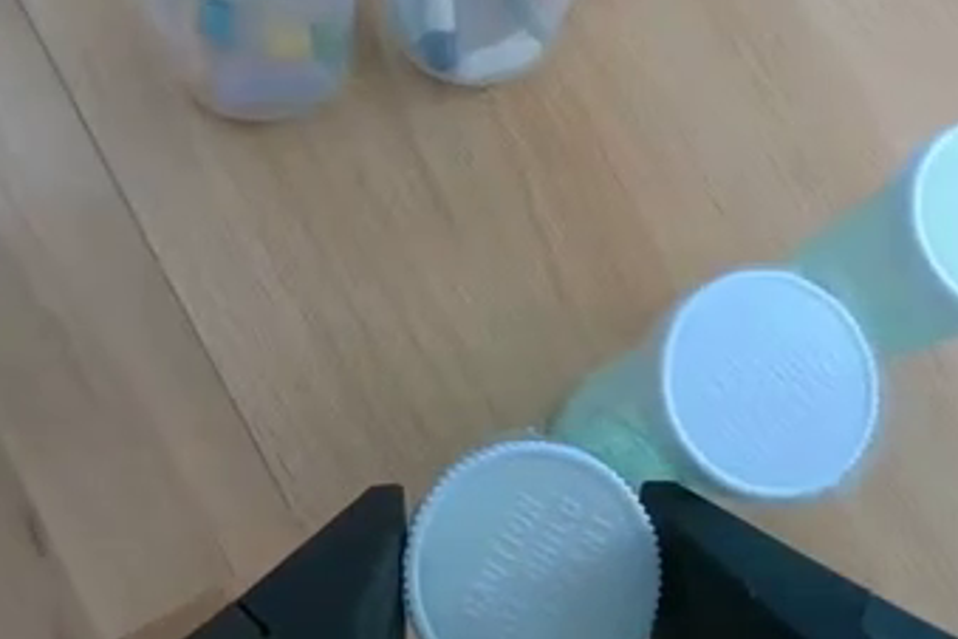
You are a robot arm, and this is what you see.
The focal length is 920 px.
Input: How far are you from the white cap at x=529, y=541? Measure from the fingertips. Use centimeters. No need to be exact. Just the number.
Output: 2
